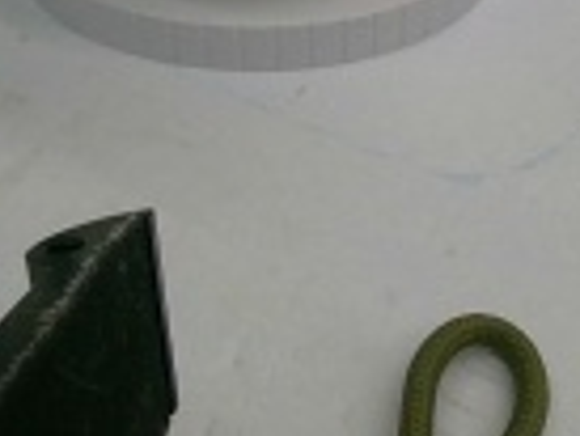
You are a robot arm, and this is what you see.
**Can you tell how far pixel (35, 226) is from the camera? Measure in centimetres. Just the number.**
24

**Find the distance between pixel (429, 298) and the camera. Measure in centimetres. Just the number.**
22

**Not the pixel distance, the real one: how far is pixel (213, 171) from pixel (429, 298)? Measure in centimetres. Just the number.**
7

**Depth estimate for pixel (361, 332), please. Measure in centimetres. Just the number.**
21

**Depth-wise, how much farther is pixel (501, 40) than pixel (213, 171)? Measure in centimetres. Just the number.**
4

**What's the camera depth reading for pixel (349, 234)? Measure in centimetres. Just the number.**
23

